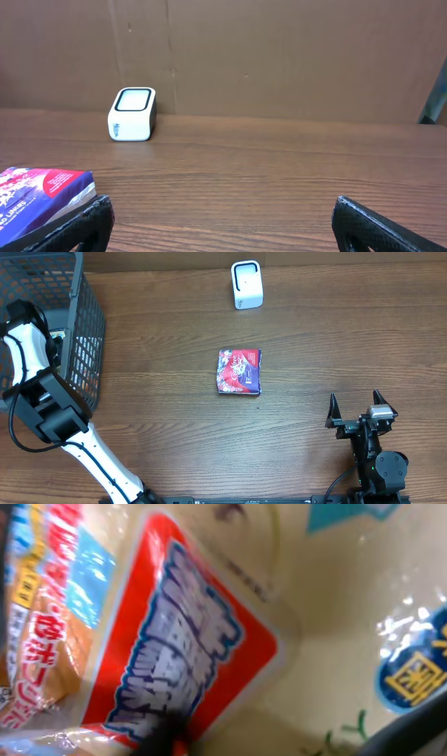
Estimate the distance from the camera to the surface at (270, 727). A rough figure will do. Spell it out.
seven centimetres
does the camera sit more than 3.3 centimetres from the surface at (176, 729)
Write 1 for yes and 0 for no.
1
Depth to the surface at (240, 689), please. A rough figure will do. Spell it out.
seven centimetres
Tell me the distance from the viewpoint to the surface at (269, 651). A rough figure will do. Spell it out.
seven centimetres
